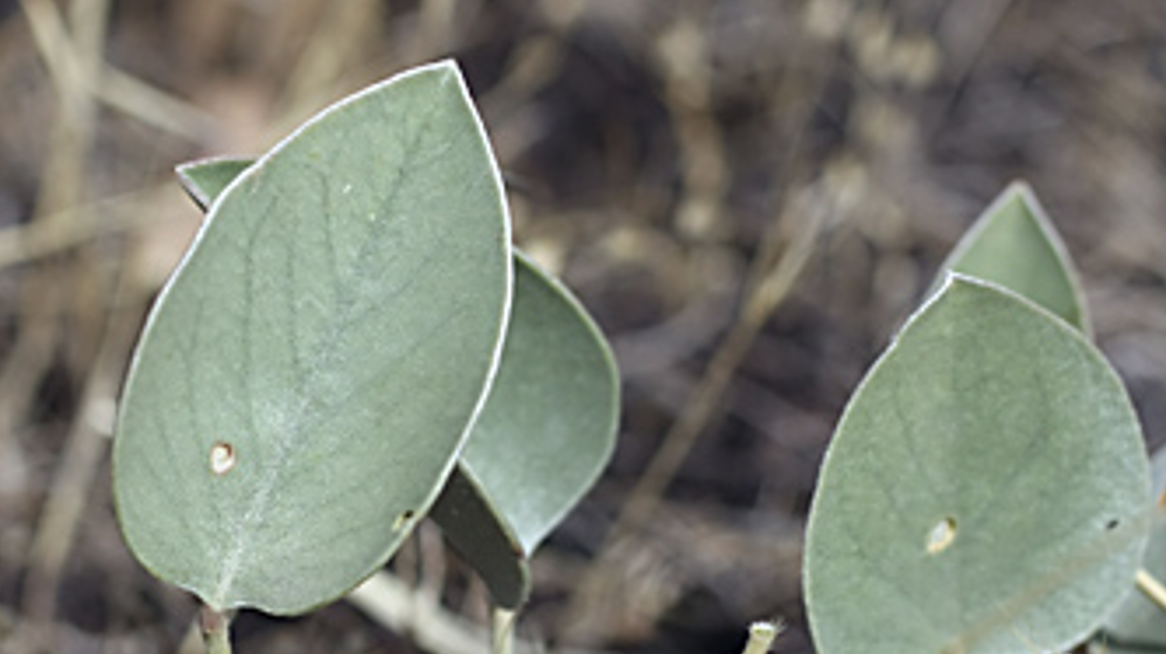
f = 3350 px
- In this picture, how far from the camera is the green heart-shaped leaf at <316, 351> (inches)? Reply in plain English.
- Somewhere near 8.7 inches.
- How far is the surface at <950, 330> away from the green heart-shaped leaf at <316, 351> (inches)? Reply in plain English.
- Roughly 1.7 inches.
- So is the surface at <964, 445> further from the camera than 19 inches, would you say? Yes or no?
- No
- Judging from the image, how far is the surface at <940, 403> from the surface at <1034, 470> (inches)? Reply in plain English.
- It comes to 0.3 inches.
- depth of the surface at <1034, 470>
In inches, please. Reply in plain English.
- 9.0 inches.
